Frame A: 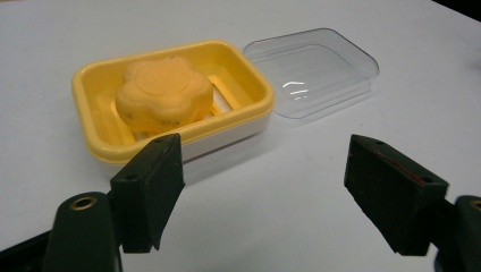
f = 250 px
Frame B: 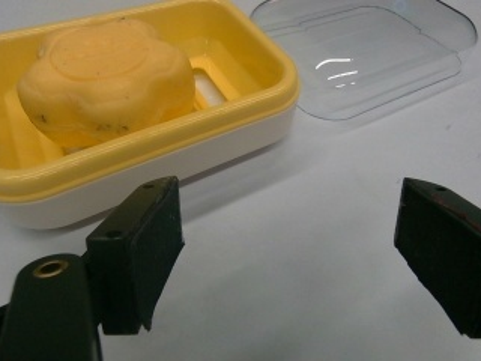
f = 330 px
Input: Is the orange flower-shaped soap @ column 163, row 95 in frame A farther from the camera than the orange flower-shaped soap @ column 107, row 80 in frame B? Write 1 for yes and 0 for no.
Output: 1
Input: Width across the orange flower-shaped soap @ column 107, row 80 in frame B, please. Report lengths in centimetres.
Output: 6 cm
